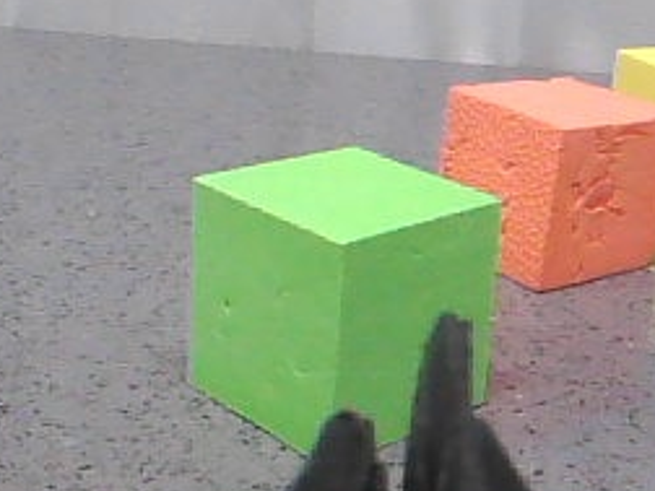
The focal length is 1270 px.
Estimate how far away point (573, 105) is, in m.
0.455
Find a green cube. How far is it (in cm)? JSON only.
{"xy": [333, 255], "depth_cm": 30.4}
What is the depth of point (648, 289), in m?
0.453
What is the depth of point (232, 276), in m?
0.332
